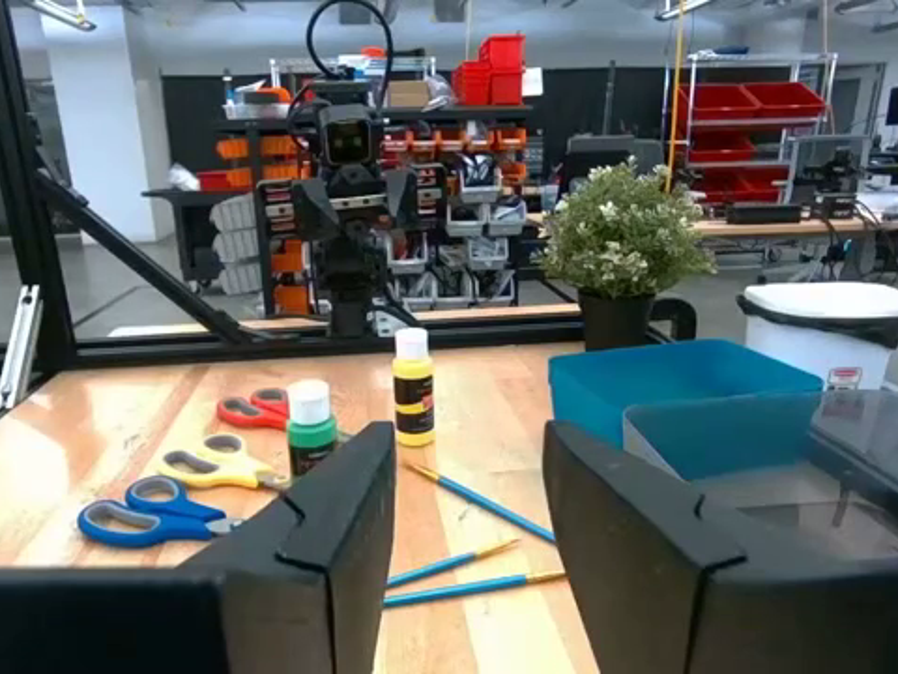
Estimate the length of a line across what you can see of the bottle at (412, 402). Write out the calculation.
Real span ≈ 9.8 cm
Edge pixels: (412, 328), (412, 444)
Span in pixels = 444 - 328 = 116 px
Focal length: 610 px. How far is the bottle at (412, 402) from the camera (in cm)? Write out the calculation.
Distance = focal length * real span / span in pixels = 610 * 9.8 / 116 = 51.5 cm
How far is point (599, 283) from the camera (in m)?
0.636
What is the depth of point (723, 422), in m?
0.426
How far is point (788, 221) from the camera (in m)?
2.418
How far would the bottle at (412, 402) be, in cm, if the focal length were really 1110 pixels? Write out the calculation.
Distance = focal length * real span / span in pixels = 1110 * 9.8 / 116 = 93.8 cm
